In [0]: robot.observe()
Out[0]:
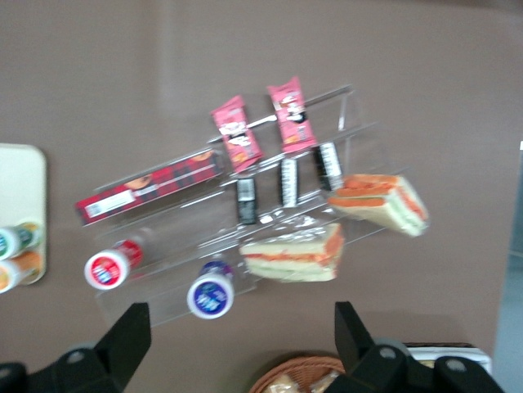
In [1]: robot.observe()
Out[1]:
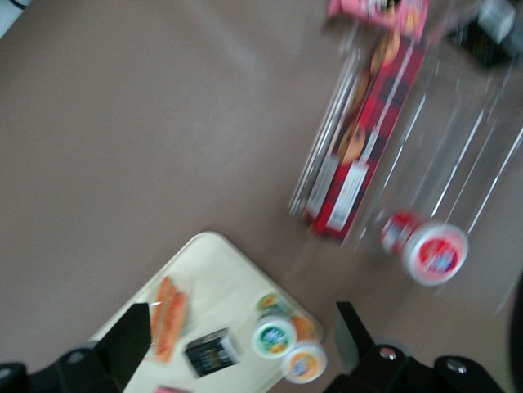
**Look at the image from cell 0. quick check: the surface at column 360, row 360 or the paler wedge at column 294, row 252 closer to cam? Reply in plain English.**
Pretty sure it's the surface at column 360, row 360.

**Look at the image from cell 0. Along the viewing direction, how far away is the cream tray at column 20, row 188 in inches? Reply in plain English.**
The depth is 23.4 inches.

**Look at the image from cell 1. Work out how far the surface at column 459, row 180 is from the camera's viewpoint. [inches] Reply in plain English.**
About 18.2 inches from the camera.

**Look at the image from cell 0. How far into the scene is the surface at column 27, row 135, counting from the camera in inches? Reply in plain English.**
It's about 23.1 inches away.

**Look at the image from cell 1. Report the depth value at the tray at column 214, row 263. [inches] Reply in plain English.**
I'd estimate 19.2 inches.

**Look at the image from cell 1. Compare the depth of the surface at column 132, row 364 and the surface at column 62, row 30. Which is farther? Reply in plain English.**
Probably the surface at column 62, row 30.

